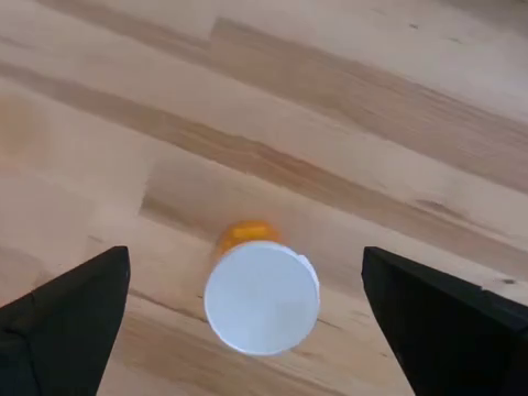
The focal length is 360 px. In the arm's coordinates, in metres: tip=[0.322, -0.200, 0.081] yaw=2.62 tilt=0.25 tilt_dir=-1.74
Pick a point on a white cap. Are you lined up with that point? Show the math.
White cap: pixel (261, 295)
Going straight down, the gripper lands at: (252, 239)
Error right in the image ≈ 0.003 m
Error up in the image ≈ -0.021 m
Image right, in the arm's axes = (cos(yaw), sin(yaw)) = (cos(2.62), sin(2.62)) = (-0.867, 0.498)
Image up, in the arm's axes = (-sin(yaw), cos(yaw)) = (-0.498, -0.867)
Move = error right × image right + error up × image up = 0.003 × (-0.867, 0.498) + (-0.021) × (-0.498, -0.867) = (0.008, 0.020) m
Target = tip + move = (0.322, -0.200) + (0.008, 0.020) = (0.330, -0.180) m
Length of the move = √(0.008² + 0.020²) = 0.022 m
Lined up (within 0.02 m)? 0.022 ≥ 0.02, so no
